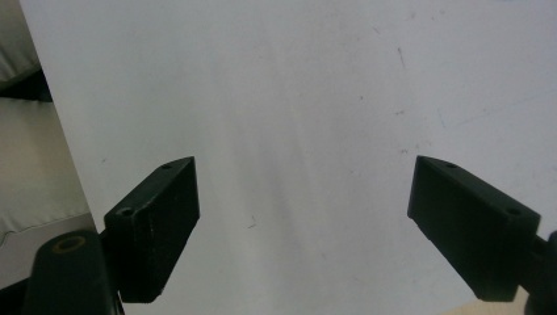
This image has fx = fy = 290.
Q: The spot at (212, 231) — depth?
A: The spot at (212, 231) has a depth from the camera of 7.6 inches.
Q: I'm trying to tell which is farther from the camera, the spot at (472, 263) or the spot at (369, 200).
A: In this photo, of the spot at (472, 263) and the spot at (369, 200), the more distant one is the spot at (369, 200).
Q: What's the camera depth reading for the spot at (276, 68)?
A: The spot at (276, 68) appears at a camera distance of 7.8 inches.
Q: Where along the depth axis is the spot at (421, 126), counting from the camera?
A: The spot at (421, 126) sits 7.9 inches from the camera.
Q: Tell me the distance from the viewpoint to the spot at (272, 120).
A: In camera coordinates, the spot at (272, 120) has a depth of 7.7 inches.
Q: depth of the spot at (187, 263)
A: From the lens, the spot at (187, 263) is about 7.6 inches away.
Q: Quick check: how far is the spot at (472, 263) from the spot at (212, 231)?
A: The distance from the spot at (472, 263) to the spot at (212, 231) is 6.1 inches.
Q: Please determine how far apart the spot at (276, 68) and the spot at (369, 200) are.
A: The straight-line distance between the spot at (276, 68) and the spot at (369, 200) is 4.4 inches.
